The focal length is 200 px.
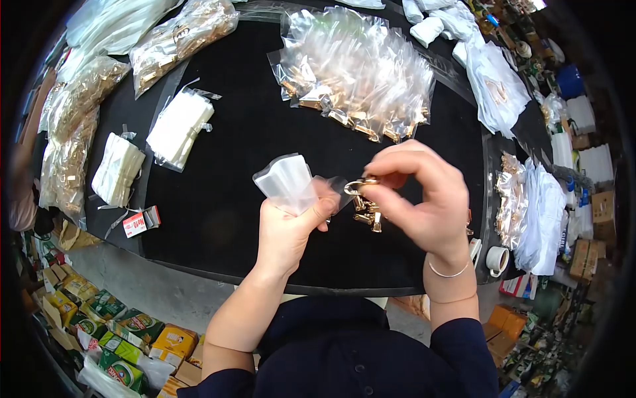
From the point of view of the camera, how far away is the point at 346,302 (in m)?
0.361

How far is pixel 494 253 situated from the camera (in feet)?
1.233

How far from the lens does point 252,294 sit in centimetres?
21.7

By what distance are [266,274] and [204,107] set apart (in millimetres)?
232

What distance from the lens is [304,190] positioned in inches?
8.72

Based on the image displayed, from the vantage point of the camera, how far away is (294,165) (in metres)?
0.204

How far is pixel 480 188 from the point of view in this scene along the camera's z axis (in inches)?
15.20

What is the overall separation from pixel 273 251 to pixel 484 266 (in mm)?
545

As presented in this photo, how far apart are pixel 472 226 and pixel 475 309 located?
0.237 metres

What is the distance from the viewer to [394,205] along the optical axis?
15.7 centimetres

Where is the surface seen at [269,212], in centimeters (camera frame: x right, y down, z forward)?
(-5.8, 0.8, 22.3)

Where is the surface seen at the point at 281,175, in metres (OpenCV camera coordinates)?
(-0.040, -0.030, 0.201)

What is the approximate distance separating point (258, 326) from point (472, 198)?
0.512 meters

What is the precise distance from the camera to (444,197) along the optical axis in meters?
0.129

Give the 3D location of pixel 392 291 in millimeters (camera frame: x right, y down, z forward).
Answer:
(127, 154, 322)

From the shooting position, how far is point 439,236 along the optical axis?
0.146 metres

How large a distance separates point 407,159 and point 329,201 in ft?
0.341
